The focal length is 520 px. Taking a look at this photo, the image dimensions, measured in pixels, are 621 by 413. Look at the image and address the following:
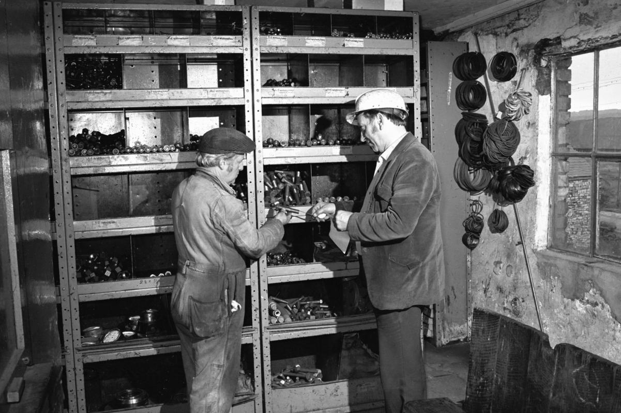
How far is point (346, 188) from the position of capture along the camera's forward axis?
4336 mm

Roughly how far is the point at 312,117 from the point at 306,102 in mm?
776

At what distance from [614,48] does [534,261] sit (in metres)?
1.70

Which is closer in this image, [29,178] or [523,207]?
[29,178]

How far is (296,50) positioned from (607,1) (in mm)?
2109

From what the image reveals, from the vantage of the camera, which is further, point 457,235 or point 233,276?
point 457,235

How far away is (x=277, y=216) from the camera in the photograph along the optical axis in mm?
2996

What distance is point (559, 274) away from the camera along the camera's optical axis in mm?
3969

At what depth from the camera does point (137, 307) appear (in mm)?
4020

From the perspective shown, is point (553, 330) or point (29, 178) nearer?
point (29, 178)

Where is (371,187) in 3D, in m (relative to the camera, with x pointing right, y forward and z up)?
(0.33, 2.77, 0.10)

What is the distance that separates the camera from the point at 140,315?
144 inches

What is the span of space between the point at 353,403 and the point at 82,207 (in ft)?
8.15

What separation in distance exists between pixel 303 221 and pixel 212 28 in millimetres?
1578

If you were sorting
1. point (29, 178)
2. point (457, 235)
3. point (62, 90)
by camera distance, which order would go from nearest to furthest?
point (29, 178)
point (62, 90)
point (457, 235)

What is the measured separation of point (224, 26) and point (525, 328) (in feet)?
9.55

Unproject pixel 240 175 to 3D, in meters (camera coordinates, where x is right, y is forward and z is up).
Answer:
(-0.54, 3.94, 0.23)

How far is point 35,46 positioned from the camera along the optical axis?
8.45ft

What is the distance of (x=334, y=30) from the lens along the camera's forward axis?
4.09m

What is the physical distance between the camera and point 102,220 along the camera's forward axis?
10.8 ft

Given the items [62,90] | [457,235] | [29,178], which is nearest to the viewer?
[29,178]

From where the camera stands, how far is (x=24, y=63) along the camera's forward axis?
209 cm

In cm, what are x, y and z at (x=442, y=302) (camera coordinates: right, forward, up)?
(124, 484, -91)
